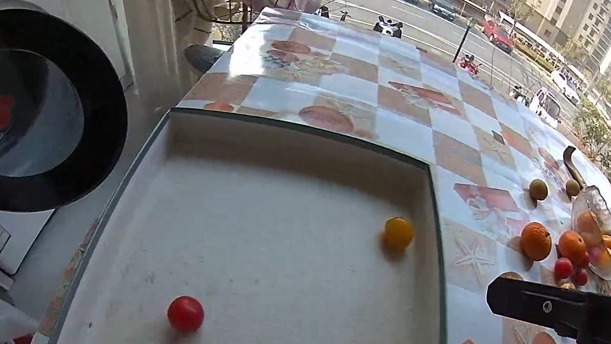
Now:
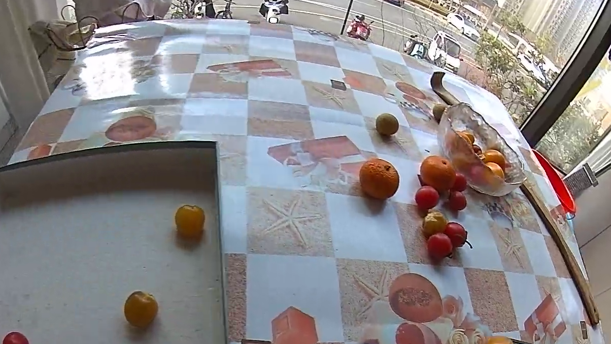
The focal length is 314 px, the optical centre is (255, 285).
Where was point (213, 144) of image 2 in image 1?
[427, 167]
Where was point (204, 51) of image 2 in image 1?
[380, 64]
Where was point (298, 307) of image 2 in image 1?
[474, 341]
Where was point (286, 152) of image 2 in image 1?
[468, 193]
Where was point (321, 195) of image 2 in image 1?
[494, 243]
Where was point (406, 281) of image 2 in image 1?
[542, 339]
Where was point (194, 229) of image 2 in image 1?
[402, 243]
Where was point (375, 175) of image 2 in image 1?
[538, 238]
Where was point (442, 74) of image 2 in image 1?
[572, 149]
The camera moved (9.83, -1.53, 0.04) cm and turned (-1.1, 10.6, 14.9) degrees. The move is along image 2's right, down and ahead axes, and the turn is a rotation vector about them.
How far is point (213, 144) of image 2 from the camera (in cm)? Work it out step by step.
Same point in image 1: (427, 167)
Lens distortion: too large to triangulate
Estimated depth ≈ 22.0 cm
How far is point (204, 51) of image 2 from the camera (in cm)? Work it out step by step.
Same point in image 1: (380, 64)
Lens distortion: too large to triangulate
Estimated depth ≈ 34.3 cm
